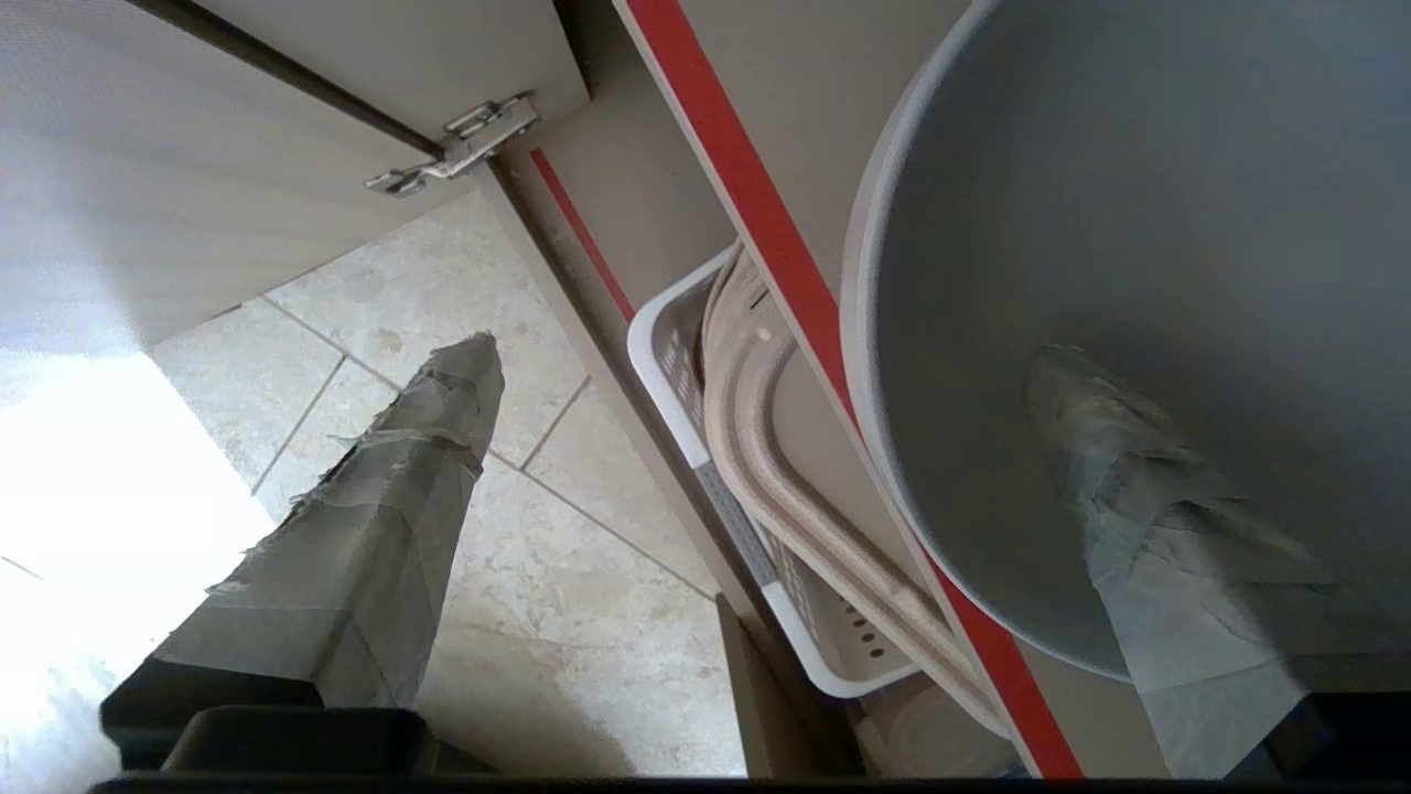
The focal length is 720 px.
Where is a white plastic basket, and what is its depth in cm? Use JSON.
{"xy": [854, 663], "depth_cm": 42.4}
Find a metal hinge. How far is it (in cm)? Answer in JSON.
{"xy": [502, 119], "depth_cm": 44.2}
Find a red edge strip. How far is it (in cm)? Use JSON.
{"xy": [810, 310], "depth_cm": 15.9}
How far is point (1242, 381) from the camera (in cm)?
13.1
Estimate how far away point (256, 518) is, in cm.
65.6
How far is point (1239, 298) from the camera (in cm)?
12.9
